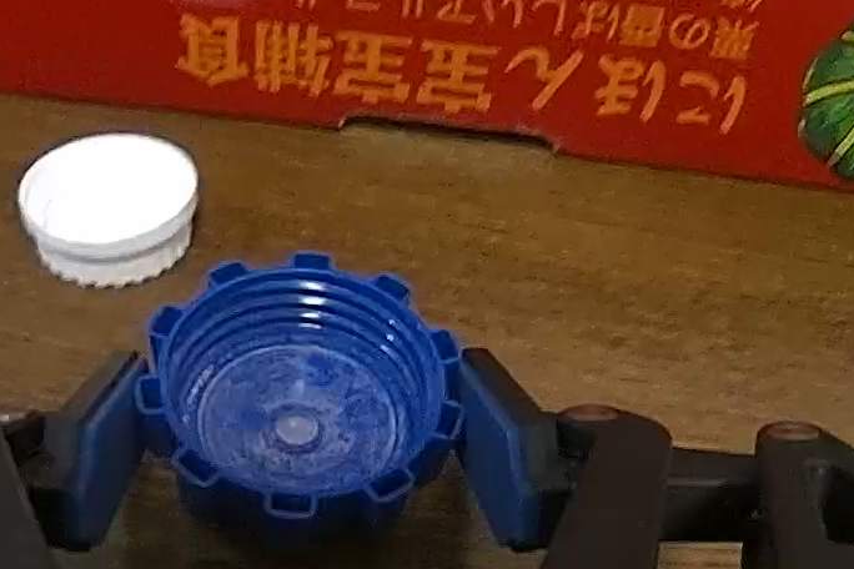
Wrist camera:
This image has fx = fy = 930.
Which half of the frame is the worse place to drop a tool that must not touch the plastic cap at (107, 206), right or left?
Answer: left
Starting at the middle of the photo, does the path to the plastic cap at (107, 206) head towards or away from the left border?
Answer: towards
